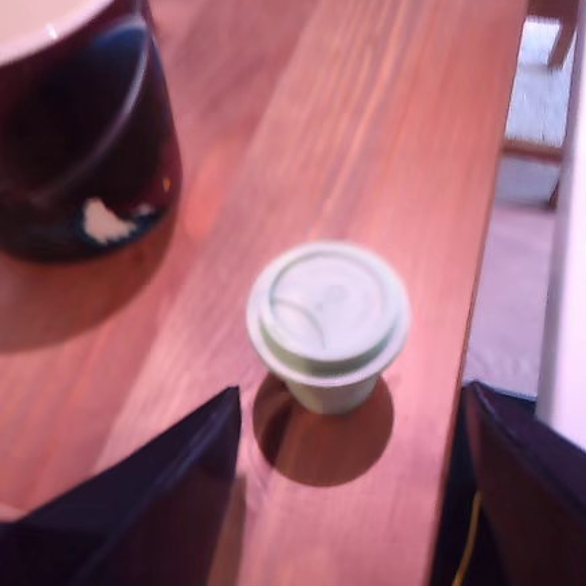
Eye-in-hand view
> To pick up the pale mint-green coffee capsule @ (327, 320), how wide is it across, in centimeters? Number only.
3.6
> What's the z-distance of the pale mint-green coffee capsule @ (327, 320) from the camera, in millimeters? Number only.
131
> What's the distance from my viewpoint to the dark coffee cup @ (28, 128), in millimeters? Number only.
138
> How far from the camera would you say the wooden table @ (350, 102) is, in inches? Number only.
8.9
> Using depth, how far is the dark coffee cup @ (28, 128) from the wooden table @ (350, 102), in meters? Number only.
0.120
